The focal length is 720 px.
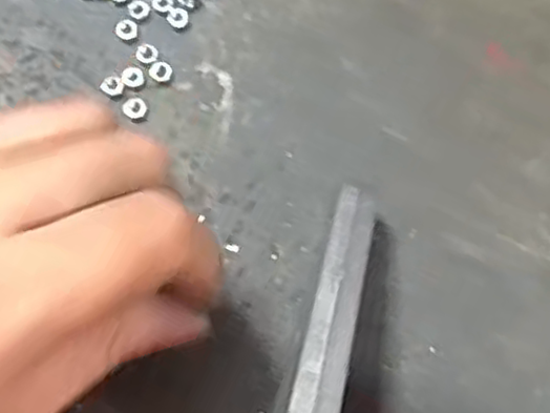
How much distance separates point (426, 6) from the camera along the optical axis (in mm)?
258

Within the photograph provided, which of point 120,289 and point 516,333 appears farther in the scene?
point 516,333

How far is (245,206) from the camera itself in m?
0.23

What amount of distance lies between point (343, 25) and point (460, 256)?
0.09 meters

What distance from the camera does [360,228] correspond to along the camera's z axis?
0.20m

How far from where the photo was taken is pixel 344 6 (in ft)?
0.84

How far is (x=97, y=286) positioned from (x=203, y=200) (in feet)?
0.33

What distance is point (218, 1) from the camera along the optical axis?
25.2 centimetres

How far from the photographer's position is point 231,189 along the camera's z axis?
0.23 m

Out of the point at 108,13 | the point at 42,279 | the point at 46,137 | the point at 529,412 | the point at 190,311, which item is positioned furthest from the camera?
the point at 108,13

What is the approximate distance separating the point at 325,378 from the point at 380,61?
0.13 metres

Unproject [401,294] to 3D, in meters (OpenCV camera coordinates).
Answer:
(0.040, 0.028, 0.229)

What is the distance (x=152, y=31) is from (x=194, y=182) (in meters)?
0.06

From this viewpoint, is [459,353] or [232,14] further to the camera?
[232,14]

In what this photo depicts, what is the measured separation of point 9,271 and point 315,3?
0.17 metres

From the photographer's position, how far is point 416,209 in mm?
236

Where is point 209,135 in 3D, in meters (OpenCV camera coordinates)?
(-0.022, -0.024, 0.240)

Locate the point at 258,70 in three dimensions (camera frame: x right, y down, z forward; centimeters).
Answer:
(-0.6, -4.6, 24.6)

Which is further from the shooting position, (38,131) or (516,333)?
(516,333)

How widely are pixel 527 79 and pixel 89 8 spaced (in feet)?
0.50

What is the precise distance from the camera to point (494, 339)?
226 millimetres

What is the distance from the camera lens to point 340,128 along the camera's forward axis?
24.2cm

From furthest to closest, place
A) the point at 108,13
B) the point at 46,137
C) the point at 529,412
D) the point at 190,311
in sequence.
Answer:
the point at 108,13 → the point at 529,412 → the point at 190,311 → the point at 46,137
